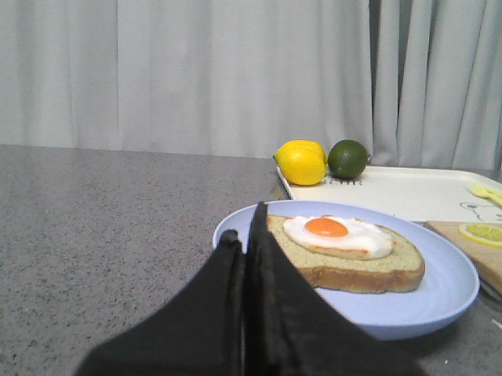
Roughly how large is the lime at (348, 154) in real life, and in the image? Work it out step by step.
Real size ≈ 6.8 cm
Edge pixels: (343, 178), (352, 140)
Apparent size = √((352 - 343)² + (178 - 140)²) = 39 px
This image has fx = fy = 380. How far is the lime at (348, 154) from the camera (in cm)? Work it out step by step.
Distance from the camera = focal length · real size / apparent size = 380 · 6.8 / 39 = 66.3 cm
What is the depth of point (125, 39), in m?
0.729
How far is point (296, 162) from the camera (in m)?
0.593
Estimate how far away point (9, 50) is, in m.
0.728
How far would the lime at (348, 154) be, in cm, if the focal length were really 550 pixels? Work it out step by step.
Distance from the camera = focal length · real size / apparent size = 550 · 6.8 / 39 = 95.9 cm
